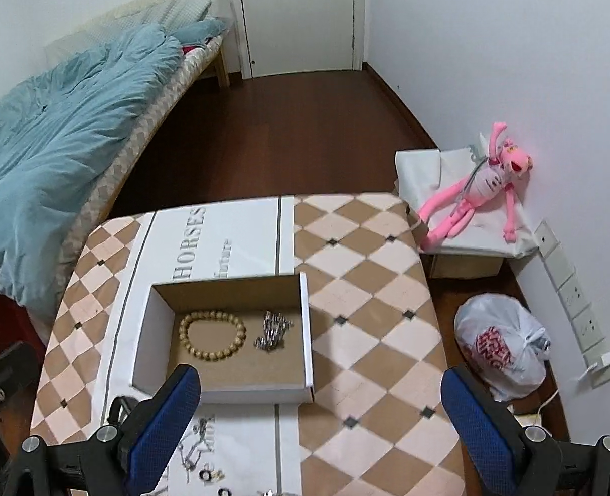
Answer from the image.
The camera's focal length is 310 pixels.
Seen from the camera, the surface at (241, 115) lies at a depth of 5.6 feet.
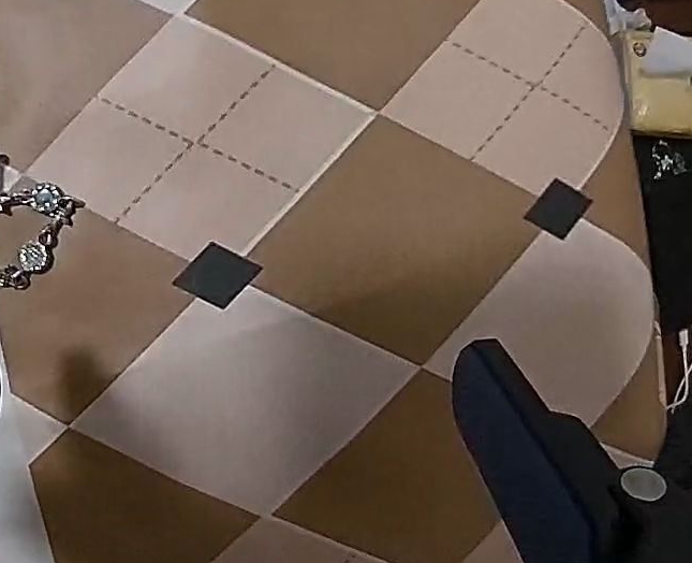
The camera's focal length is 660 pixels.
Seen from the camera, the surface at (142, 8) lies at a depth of 0.5 feet.
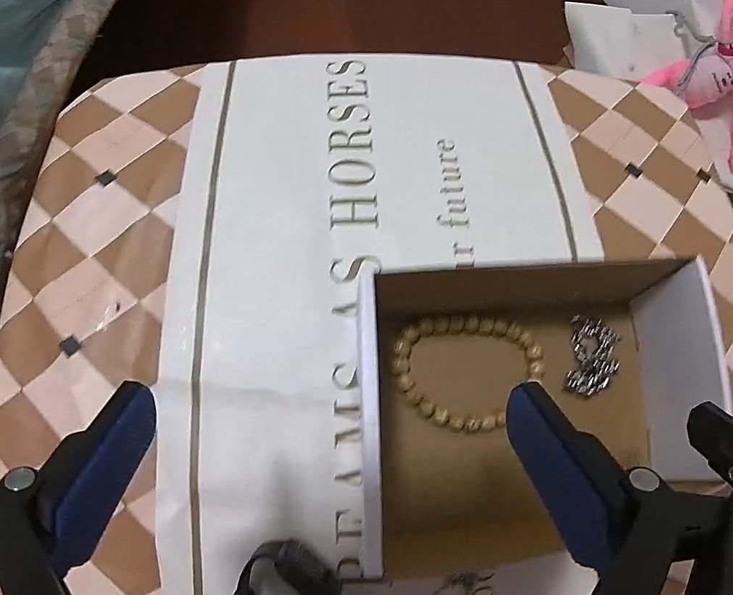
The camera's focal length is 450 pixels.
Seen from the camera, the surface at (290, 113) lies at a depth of 0.9 feet.
